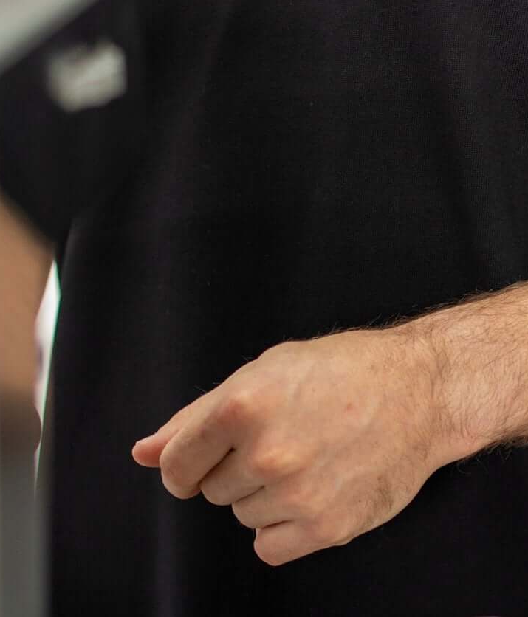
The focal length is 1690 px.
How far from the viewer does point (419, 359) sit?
1.04 m

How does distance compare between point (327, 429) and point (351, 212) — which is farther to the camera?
point (351, 212)

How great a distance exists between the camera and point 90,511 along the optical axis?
1.32 metres

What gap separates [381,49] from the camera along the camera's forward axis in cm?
117

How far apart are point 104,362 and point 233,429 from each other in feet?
1.23

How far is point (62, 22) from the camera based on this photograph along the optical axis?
1.85 ft

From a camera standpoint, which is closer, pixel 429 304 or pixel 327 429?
pixel 327 429

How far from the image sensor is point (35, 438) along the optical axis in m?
0.61

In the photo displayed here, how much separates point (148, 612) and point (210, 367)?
20cm

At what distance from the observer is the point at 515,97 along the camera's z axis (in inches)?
45.6

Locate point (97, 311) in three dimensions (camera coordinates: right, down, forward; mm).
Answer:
(-125, 1, 1285)

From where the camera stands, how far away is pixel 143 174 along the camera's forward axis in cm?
125

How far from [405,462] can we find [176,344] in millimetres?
276

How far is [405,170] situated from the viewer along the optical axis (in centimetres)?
117

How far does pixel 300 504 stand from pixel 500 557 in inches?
11.8

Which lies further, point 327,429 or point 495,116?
point 495,116

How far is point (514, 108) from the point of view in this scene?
3.80 ft

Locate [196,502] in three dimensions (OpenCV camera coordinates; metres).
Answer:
(-0.05, 0.14, 1.26)

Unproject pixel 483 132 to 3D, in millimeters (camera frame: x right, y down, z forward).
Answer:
(152, -122, 1158)

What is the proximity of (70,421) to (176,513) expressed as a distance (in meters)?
0.11

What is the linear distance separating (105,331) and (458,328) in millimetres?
320
